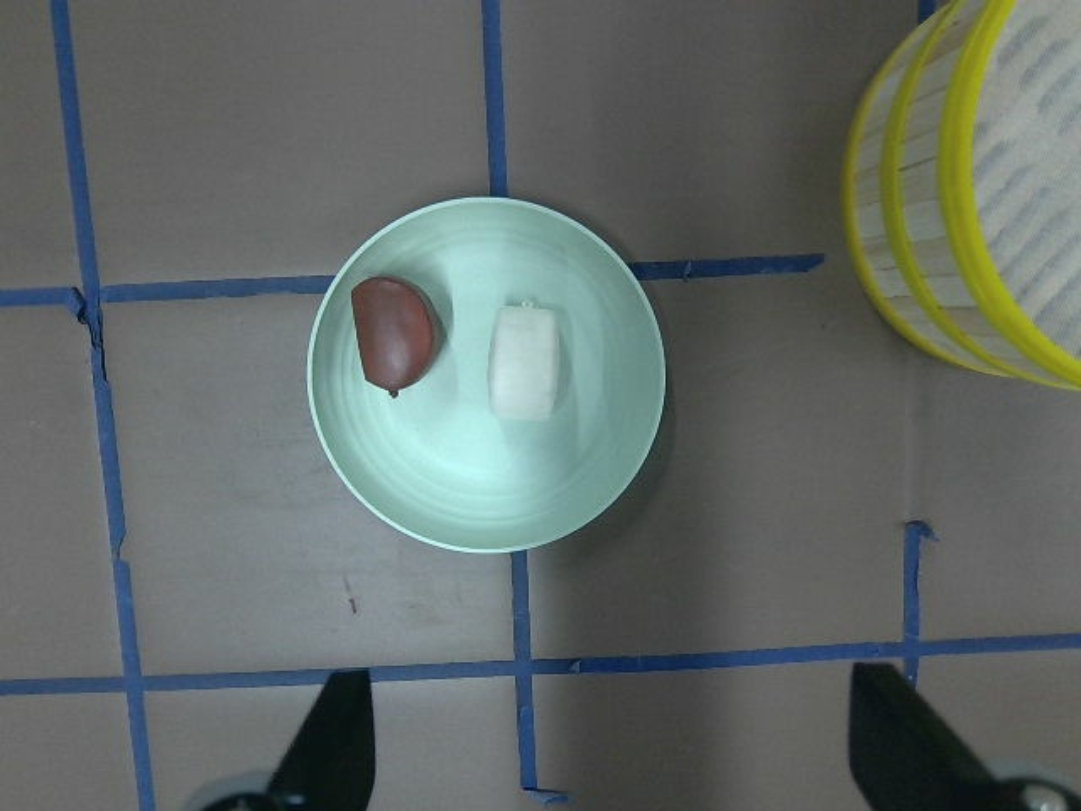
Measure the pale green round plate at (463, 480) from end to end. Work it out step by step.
Actual span ≈ 20.0 cm
Edges: (308, 375), (664, 375)
Span in pixels = 664 − 308 = 356 px
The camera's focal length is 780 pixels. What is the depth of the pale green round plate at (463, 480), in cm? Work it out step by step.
Depth = focal length × actual span / span in pixels = 780 × 20.0 / 356 = 43.8 cm
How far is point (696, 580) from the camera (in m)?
0.48
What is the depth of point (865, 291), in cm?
45.5
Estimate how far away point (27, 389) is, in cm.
46.2
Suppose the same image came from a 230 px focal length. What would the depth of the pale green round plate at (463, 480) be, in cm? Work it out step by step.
Depth = focal length × actual span / span in pixels = 230 × 20.0 / 356 = 12.9 cm
